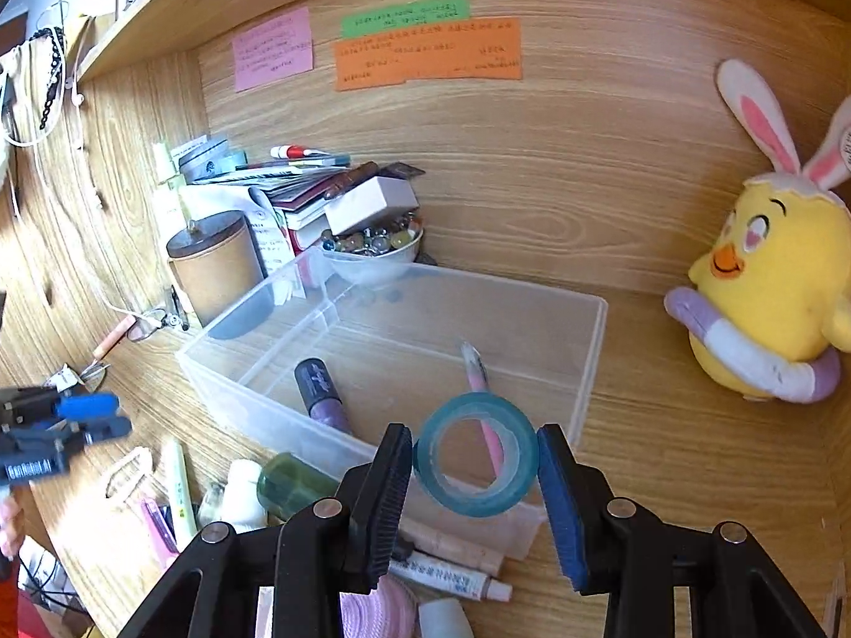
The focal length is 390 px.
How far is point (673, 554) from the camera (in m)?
0.063
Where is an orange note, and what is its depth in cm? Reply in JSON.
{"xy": [472, 48], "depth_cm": 28.2}
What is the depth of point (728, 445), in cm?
22.7
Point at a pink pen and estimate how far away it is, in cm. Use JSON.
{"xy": [472, 362], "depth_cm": 29.1}
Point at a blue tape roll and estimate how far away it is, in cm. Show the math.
Pixel: (520, 463)
Opposite edges: (423, 425), (530, 483)
Size in the image = √((530 - 423)² + (483 - 425)²) = 122 px
True size ≈ 3.7 cm
Depth = focal length · true size / size in the image = 390 · 3.7 / 122 = 11.8 cm
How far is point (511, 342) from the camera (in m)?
0.290
